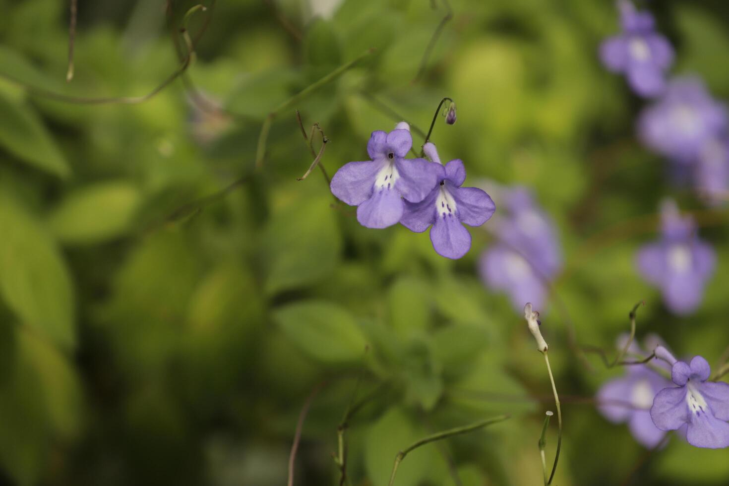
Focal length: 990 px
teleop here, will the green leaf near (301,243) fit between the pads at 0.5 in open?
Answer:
No.
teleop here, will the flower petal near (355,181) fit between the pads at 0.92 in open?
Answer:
Yes.
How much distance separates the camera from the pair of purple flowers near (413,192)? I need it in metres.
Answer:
Close to 0.255 m.
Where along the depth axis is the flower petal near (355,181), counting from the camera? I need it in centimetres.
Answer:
25.9 cm or so.
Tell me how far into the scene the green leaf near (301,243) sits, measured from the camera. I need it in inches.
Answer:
It's about 13.1 in away.
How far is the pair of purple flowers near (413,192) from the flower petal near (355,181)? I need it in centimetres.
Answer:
~1.6 cm
